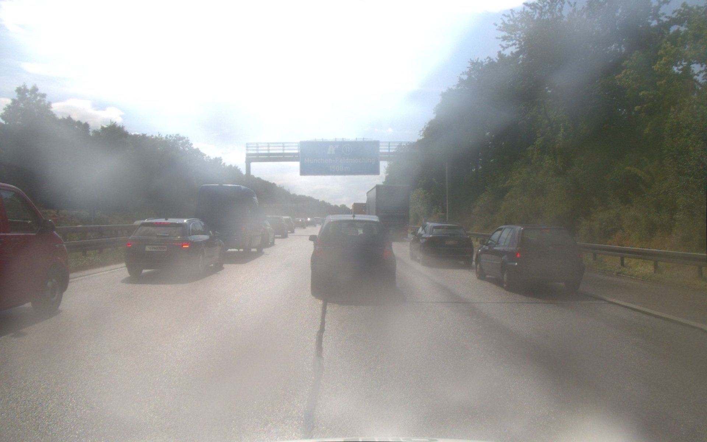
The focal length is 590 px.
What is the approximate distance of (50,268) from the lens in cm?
896

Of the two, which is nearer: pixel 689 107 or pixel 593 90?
pixel 689 107

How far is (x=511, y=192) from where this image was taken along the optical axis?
48.3 m

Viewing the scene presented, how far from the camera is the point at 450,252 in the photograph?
765 inches

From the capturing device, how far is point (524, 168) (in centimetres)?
5091

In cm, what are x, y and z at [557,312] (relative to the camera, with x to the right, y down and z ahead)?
(331, 152, 996)

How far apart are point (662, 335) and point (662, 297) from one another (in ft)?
15.7

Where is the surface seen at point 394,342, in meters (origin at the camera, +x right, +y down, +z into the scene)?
(0.43, 1.48, 7.41)

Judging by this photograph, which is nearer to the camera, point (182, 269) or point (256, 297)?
point (256, 297)

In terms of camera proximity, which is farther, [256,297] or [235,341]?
[256,297]

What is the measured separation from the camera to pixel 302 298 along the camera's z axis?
11.4 meters

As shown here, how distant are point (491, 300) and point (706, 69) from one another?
1451 centimetres

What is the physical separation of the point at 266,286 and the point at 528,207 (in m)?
29.2

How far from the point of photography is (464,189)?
66.7m

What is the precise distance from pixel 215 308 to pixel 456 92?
5290 cm

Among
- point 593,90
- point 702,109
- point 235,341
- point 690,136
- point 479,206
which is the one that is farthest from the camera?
point 479,206

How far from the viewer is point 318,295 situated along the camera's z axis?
11701 mm

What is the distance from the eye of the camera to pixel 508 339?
7579 millimetres

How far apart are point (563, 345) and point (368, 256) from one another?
16.4 feet

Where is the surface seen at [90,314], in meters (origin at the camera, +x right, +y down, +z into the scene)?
(-4.11, 1.41, 9.07)

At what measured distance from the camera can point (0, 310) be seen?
25.7 ft

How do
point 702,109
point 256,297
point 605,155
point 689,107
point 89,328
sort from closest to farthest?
point 89,328 < point 256,297 < point 702,109 < point 689,107 < point 605,155

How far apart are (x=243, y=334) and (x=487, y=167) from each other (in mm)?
56809
